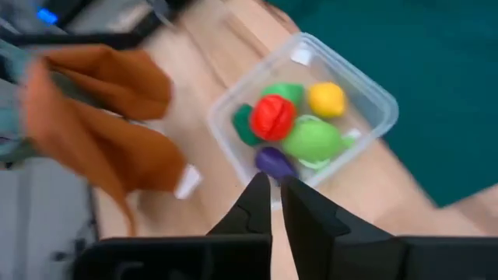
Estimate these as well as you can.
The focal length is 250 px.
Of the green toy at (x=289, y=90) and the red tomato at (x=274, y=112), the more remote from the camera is the green toy.
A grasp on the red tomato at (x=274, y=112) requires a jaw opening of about forty-six millimetres.
